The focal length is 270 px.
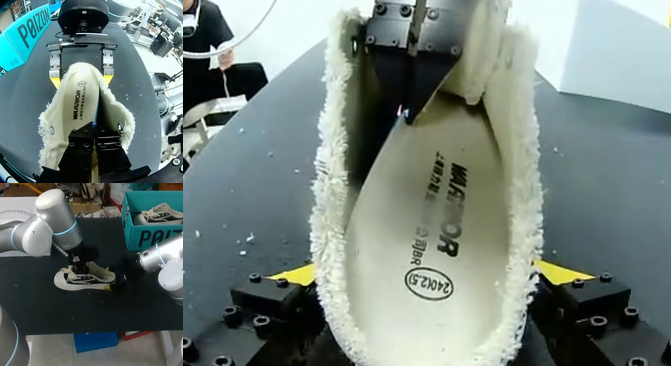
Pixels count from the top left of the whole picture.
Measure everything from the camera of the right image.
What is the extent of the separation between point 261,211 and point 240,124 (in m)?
0.136

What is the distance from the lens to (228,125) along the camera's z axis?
22.1 centimetres

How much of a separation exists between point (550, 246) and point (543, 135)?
0.123 meters

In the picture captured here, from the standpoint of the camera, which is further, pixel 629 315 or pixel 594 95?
pixel 594 95

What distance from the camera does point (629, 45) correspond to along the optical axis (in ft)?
0.844

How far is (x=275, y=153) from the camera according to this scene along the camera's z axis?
0.190m

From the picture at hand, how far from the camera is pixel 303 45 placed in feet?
4.443

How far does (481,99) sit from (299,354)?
0.138 metres

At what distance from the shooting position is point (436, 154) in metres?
0.118

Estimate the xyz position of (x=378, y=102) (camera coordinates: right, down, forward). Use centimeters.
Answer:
(-2.4, -3.9, 12.8)

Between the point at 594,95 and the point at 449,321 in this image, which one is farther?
the point at 594,95

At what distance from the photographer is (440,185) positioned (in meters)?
0.110

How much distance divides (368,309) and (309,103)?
0.773ft

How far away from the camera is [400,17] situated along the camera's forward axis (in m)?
0.108

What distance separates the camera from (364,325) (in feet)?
0.241

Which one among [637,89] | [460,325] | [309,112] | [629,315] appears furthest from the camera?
[637,89]

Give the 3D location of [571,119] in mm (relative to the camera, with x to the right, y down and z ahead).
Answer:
(152, -66, 255)
